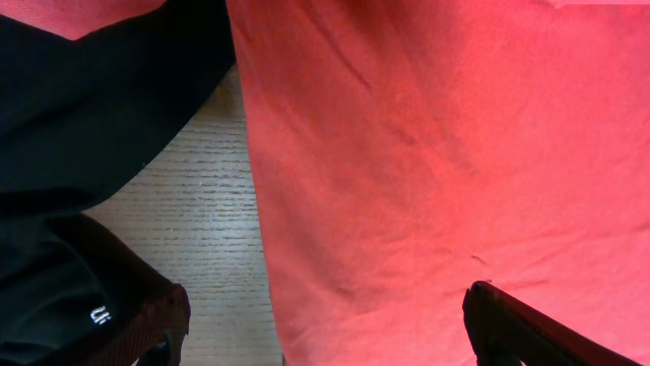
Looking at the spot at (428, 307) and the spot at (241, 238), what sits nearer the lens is the spot at (241, 238).
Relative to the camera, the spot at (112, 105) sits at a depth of six inches.
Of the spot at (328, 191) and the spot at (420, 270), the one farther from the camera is the spot at (420, 270).
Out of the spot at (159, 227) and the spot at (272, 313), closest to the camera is the spot at (159, 227).
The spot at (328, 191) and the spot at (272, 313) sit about three inches from each other.
